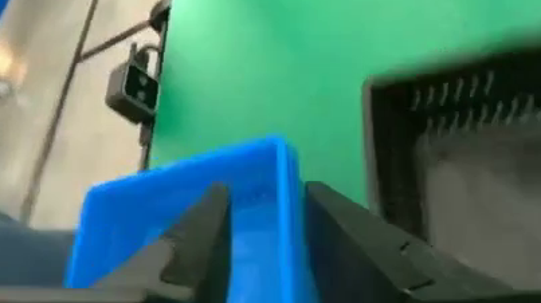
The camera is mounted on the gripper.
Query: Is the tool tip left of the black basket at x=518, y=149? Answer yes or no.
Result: Yes
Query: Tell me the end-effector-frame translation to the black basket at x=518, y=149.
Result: Right by 0.142m / down by 0.035m / forward by 0.111m
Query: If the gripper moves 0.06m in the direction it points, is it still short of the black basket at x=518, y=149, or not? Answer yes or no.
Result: Yes
